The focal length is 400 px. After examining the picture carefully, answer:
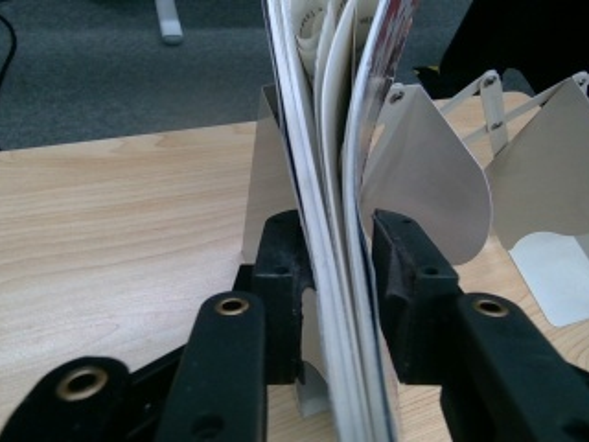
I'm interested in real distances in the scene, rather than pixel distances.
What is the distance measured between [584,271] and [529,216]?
0.386 ft

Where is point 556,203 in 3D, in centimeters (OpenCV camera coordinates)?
(19.9, -1.3, 30.0)

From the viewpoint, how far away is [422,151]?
24.6cm

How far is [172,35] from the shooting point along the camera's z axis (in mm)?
1386

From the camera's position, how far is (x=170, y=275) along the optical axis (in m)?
0.312

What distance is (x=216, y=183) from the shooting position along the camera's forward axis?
1.191 ft

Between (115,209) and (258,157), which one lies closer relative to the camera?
(258,157)

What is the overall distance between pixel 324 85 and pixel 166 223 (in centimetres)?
27.6

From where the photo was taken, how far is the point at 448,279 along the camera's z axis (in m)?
0.076

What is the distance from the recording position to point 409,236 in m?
0.093

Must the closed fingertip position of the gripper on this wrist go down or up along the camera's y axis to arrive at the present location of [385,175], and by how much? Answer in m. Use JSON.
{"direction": "up", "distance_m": 0.040}

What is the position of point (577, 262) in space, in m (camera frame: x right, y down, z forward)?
(0.279, 0.041, 0.389)

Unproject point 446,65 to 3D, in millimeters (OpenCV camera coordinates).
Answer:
(619, -634, 1615)

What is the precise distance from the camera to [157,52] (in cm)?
137.1

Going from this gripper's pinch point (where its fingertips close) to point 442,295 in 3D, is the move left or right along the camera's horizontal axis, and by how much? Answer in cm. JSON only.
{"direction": "right", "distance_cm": 1.8}

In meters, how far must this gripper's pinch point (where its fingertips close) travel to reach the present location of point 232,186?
0.262

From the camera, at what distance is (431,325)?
0.254 feet

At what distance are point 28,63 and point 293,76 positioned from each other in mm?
1494

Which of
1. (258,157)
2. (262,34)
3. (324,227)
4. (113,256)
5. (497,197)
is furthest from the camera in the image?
(262,34)

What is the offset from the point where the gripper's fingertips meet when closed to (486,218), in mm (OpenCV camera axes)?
(93, -9, 100)

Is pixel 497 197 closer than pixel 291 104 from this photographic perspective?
No

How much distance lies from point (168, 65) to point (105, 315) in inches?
49.21

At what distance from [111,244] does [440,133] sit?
0.254 metres

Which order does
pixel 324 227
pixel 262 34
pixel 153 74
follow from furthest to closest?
pixel 262 34 → pixel 153 74 → pixel 324 227

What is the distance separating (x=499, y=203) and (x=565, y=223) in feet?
0.227

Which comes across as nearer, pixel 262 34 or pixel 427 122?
pixel 427 122

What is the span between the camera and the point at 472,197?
0.218m
